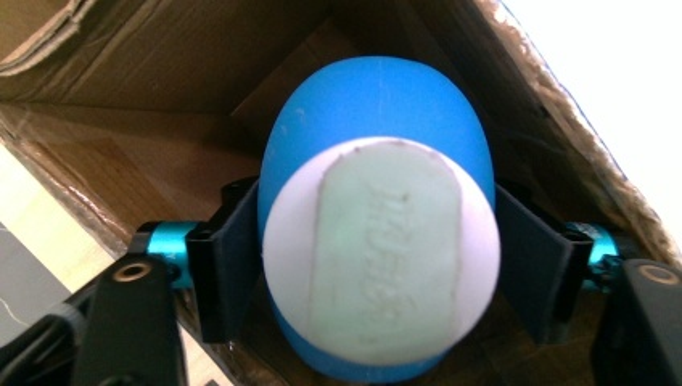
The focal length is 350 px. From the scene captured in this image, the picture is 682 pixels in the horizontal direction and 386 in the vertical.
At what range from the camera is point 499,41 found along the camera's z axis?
2.85 inches

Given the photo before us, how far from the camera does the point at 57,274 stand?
279mm

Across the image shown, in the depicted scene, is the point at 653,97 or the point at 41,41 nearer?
the point at 41,41

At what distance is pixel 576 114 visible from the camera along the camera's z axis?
0.071m

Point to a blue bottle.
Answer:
[378, 103]

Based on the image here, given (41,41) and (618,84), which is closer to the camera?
(41,41)

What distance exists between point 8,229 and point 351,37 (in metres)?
0.304

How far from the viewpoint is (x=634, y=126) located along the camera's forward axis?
0.222 metres

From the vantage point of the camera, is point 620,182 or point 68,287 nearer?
point 620,182

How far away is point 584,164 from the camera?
0.256 ft

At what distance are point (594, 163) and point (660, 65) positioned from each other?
0.216 meters

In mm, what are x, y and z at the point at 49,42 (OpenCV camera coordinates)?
(-63, -33, 75)

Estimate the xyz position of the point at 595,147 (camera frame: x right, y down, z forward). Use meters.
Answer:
(0.053, -0.010, 0.072)

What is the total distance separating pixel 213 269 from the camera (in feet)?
0.233

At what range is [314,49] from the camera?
0.219m

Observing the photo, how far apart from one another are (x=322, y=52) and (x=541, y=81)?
0.560 feet

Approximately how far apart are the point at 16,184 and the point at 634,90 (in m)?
0.445

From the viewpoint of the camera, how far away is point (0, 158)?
265mm
